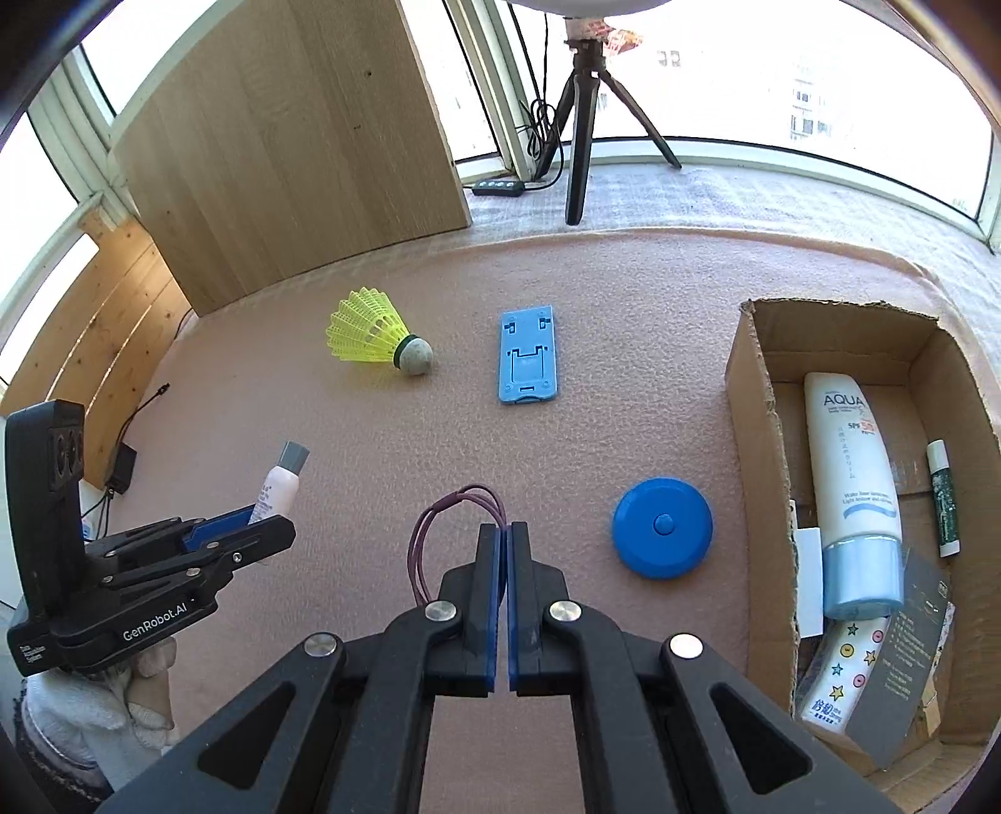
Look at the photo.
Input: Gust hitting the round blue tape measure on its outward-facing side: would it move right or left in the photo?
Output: Left.
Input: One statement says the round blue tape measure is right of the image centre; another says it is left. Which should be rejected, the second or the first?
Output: The second.
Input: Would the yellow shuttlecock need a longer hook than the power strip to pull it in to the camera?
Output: No.
